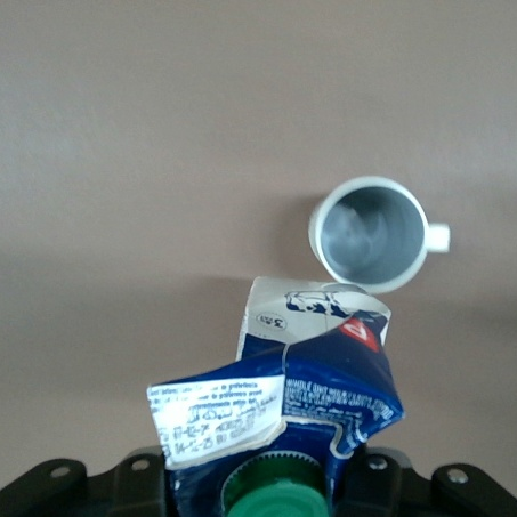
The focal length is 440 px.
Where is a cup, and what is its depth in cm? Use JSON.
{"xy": [373, 236], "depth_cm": 40.9}
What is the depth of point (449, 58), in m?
0.395
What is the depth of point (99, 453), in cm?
42.3
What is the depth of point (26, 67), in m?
0.369
